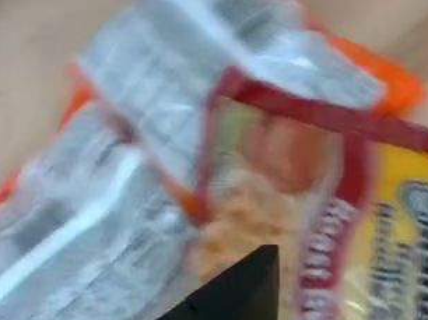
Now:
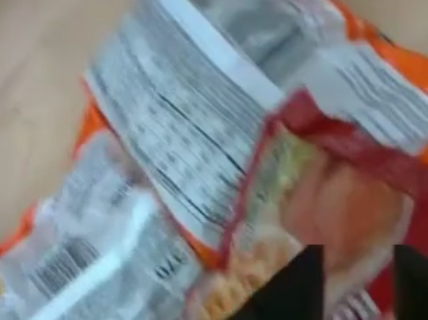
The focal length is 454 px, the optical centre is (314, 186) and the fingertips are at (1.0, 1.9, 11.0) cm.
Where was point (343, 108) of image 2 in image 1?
[303, 75]
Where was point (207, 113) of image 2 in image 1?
[199, 76]
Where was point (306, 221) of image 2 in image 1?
[261, 161]
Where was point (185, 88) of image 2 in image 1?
[179, 56]
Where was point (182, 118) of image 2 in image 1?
[175, 81]
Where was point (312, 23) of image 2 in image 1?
[280, 12]
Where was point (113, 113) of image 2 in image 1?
[107, 83]
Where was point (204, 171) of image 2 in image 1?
[191, 123]
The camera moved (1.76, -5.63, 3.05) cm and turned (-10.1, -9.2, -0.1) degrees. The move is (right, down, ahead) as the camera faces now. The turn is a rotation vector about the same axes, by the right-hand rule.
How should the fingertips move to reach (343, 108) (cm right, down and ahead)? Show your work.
Same point in image 1: (303, 75)
Lens distortion: small
Without the rotation = (303, 75) rotated by (10.1, 9.2, 0.1) degrees = (378, -16)
Disparity in y = -16 - 108 = -124 px
Pixels from centre = -16 - 186 = -202 px
Depth = (focal length * move down - pixels from centre * move ahead) / disparity = (454 * (-5.63) - (-202) * 3.05) / (-124) = (-2556.02 - (-616.1)) / (-124) = -1939.92 / (-124) = 15.6 cm
Right of the camera = (x - centre x) * depth / focal length = (343 - 314) * 15.6 / 454 = 1.0 cm
Down from the camera = (y - centre y) * depth / focal length = (108 - 186) * 15.6 / 454 = -2.7 cm
Offset = (right, down, depth) - fingertips = (1.0, -2.7, 15.6) - (1.0, 1.9, 11.0) = (0.0, -4.6, 4.6) cm
Would the fingertips close on that exact spot? no
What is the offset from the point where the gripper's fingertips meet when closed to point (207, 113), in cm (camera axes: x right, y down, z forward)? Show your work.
Same point in image 1: (199, 76)
Lens distortion: small
Without the rotation = (199, 76) rotated by (10.1, 9.2, 0.1) degrees = (270, -9)
Disparity in y = -9 - 113 = -122 px
Pixels from centre = -9 - 186 = -195 px
Depth = (focal length * move down - pixels from centre * move ahead) / disparity = (454 * (-5.63) - (-195) * 3.05) / (-122) = (-2556.02 - (-594.75)) / (-122) = -1961.27 / (-122) = 16.1 cm
Right of the camera = (x - centre x) * depth / focal length = (207 - 314) * 16.1 / 454 = -3.8 cm
Down from the camera = (y - centre y) * depth / focal length = (113 - 186) * 16.1 / 454 = -2.6 cm
Offset = (right, down, depth) - fingertips = (-3.8, -2.6, 16.1) - (1.0, 1.9, 11.0) = (-4.8, -4.5, 5.1) cm
Would the fingertips close on that exact spot? no
